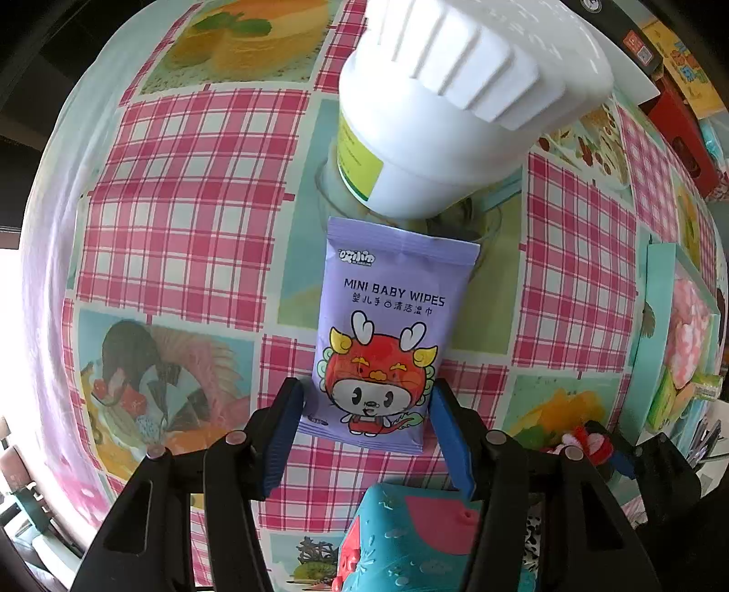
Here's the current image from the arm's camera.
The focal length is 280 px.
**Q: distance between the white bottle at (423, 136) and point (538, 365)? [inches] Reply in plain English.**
Straight line: 5.3 in.

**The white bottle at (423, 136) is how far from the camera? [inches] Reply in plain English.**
Estimated at 1.9 in.

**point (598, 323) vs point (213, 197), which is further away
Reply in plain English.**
Point (598, 323) is farther.

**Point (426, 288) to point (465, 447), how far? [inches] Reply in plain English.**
About 2.4 in.

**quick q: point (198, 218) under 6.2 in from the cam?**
Yep.

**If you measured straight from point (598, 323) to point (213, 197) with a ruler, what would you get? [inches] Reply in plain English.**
About 9.0 in, straight-line.

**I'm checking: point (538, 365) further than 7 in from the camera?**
Nope.

